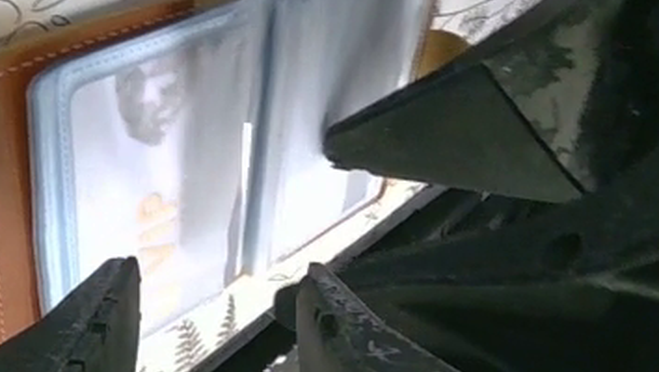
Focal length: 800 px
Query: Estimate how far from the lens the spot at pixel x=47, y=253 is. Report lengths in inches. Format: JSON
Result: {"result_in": 6.7}
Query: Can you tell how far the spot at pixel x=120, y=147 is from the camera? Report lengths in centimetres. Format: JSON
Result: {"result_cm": 17.3}
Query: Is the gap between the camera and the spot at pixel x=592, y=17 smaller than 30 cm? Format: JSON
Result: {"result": true}
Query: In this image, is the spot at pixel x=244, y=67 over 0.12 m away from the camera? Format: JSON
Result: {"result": true}
